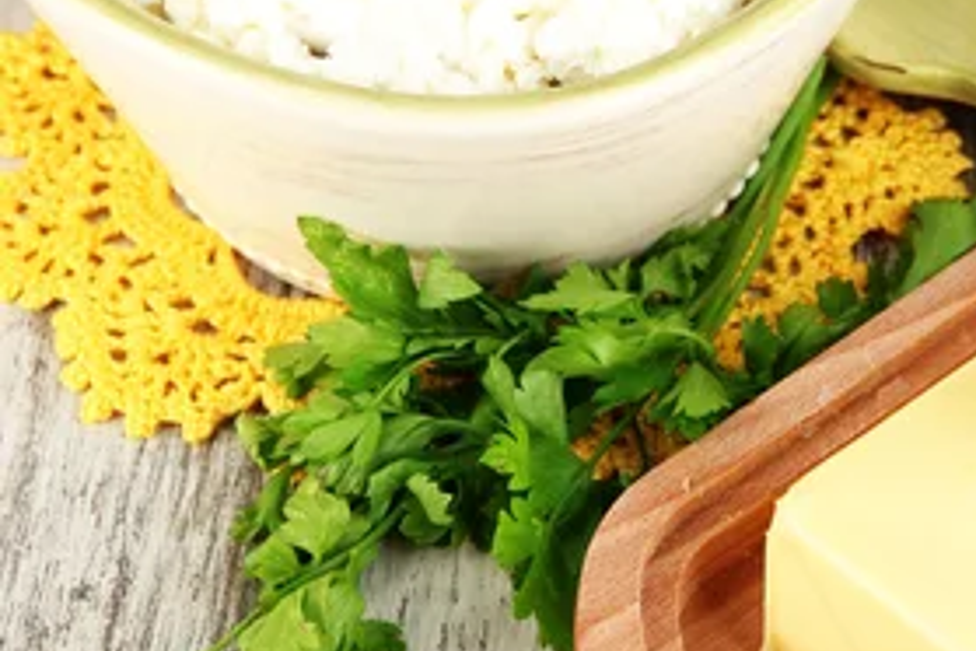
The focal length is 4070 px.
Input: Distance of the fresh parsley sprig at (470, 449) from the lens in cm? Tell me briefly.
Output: Maybe 59.3cm.
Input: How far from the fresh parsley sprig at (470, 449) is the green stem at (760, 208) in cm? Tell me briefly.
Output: Approximately 6.4cm.
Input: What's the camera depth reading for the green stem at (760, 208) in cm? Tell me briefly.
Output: About 62.7cm from the camera.
